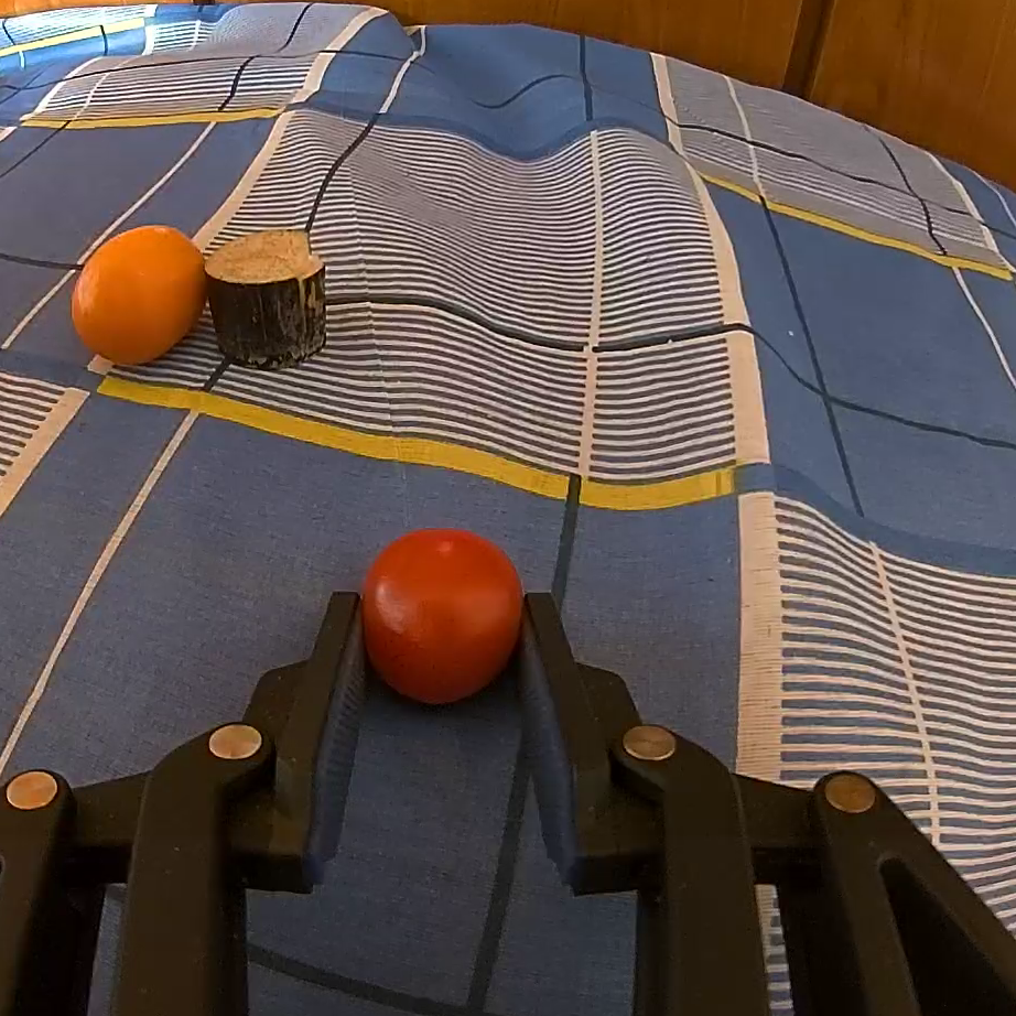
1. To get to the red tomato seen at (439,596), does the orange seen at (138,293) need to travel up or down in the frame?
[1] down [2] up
1
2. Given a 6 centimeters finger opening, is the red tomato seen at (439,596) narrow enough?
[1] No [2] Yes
2
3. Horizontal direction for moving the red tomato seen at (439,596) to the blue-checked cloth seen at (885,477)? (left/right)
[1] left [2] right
2
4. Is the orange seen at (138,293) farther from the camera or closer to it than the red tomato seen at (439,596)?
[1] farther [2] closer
1
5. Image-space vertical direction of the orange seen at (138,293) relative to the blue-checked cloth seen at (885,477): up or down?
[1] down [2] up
2
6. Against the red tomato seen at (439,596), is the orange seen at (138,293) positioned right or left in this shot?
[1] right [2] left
2
